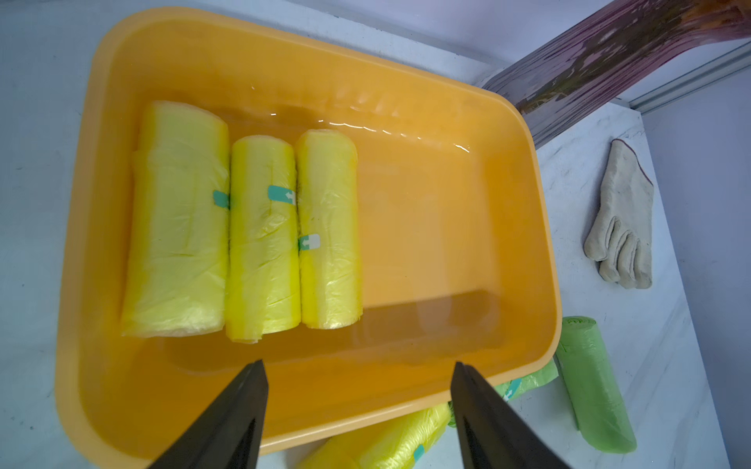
| the green roll near (595,396) left or right of hand | Right. |
| the yellow roll near (173,303) left or right of hand | Left. |
| Up/down (gripper camera) from the gripper axis to the green roll near (595,396) | Down. |
| forward TCP travel left to the green roll near (595,396) | 12 centimetres. |
